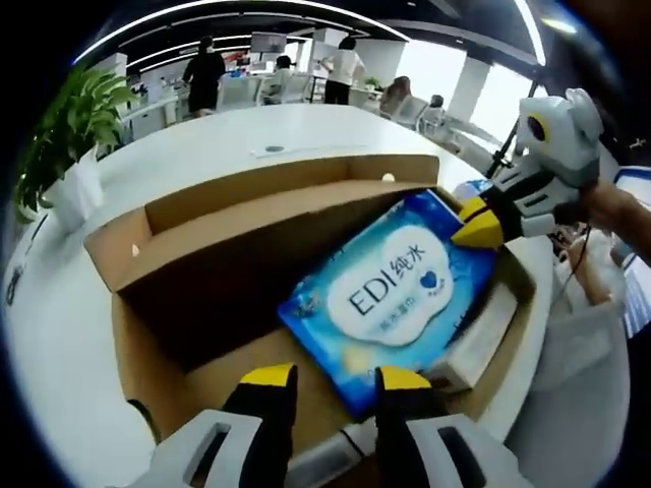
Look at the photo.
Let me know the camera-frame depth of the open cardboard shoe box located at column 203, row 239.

11.5 centimeters

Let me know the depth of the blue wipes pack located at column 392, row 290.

15.6 centimeters

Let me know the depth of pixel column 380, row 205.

17.5 centimeters

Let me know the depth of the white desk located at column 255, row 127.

49.9 centimeters

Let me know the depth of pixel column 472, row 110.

269.5 centimeters

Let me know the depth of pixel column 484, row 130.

273.3 centimeters

